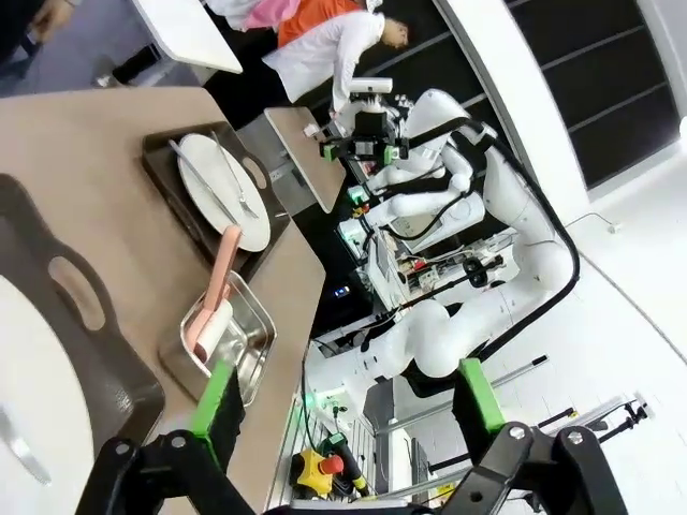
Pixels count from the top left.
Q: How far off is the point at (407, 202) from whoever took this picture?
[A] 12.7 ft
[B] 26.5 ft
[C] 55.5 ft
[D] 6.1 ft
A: D
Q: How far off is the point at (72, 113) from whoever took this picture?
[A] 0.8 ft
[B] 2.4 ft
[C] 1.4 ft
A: C
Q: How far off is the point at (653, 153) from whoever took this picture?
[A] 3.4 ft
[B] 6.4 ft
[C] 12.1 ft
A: C
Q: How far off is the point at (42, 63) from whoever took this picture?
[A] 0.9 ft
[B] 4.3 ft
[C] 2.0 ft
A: B
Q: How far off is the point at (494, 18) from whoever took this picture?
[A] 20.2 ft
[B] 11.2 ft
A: B
